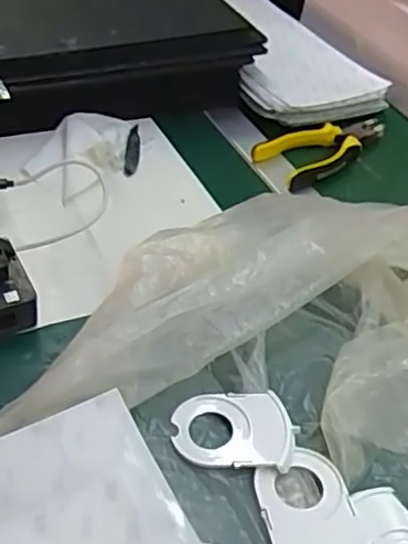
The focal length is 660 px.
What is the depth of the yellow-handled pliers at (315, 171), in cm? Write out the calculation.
Edges: (254, 164), (381, 122)
Real span across the view ≈ 13.9 cm
Span in the image = √((381 - 254)² + (164 - 122)²) = 134 px
Distance = focal length × real span / span in the image = 660 × 13.9 / 134 = 68.5 cm
